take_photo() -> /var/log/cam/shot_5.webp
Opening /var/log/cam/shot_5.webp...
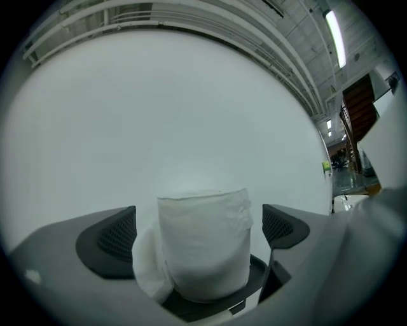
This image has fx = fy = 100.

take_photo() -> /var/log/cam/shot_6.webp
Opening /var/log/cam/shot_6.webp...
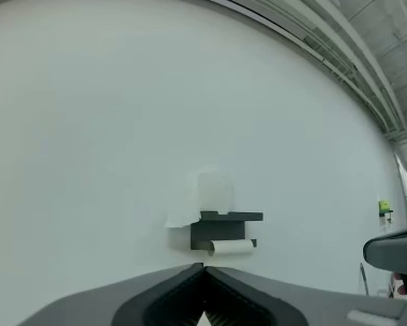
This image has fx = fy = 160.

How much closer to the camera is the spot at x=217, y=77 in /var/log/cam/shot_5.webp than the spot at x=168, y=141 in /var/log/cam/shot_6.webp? 18.4 cm
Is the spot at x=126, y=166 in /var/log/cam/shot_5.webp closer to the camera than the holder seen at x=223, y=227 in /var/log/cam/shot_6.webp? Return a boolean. true
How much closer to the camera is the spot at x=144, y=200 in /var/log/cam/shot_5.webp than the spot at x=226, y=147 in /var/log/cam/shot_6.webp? 41.4 cm
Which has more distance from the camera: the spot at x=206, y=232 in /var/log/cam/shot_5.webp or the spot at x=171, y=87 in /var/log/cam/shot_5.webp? the spot at x=171, y=87 in /var/log/cam/shot_5.webp
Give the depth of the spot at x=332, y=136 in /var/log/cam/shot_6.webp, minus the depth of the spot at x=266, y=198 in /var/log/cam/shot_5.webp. 66.9 cm
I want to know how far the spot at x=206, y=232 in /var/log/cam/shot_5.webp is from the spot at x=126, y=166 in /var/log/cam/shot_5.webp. approx. 17.6 cm
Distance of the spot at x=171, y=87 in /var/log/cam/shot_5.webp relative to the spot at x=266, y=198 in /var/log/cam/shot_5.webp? approx. 39.0 cm
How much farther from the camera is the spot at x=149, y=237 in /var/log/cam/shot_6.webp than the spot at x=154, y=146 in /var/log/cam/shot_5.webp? 20.7 cm
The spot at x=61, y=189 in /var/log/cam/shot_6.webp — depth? approx. 33.2 cm
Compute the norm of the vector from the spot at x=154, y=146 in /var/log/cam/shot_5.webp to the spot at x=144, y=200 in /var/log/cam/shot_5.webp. approx. 9.4 cm
